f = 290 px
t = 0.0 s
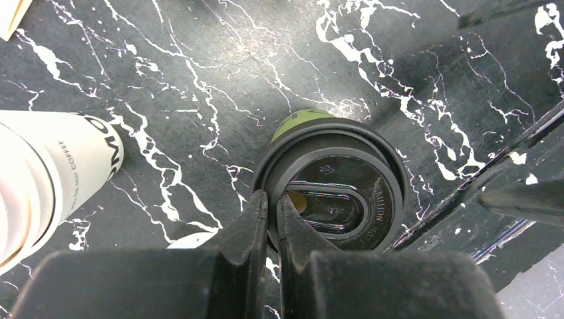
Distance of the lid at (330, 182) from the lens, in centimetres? 14.3 centimeters.
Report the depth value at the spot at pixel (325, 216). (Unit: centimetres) 15.1 centimeters.
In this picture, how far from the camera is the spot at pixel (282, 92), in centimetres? 25.5 centimeters.
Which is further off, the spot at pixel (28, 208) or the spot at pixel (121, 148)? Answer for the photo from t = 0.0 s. The spot at pixel (121, 148).
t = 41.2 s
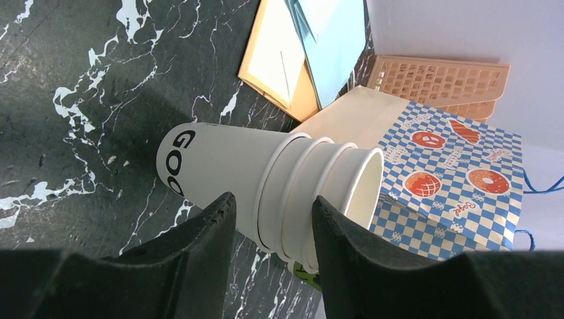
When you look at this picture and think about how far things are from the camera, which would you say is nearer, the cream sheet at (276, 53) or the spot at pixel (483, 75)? The cream sheet at (276, 53).
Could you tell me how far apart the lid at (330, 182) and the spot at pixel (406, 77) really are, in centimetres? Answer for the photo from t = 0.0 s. 17.2 centimeters.
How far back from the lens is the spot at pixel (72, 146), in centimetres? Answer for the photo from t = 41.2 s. 17.6 centimeters.
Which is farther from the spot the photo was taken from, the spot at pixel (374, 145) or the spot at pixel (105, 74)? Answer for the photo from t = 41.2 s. The spot at pixel (374, 145).
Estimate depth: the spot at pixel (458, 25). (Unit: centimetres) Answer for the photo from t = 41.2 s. 56.2 centimeters.
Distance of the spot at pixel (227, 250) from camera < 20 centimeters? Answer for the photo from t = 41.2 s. Yes.
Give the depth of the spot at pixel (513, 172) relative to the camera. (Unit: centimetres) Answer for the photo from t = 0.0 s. 29.2 centimeters.
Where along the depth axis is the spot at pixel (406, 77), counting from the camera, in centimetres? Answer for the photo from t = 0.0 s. 25.9 centimeters.
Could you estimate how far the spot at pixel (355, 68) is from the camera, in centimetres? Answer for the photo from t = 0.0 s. 25.4 centimeters.
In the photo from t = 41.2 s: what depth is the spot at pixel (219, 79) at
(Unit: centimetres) 27.0 centimeters.
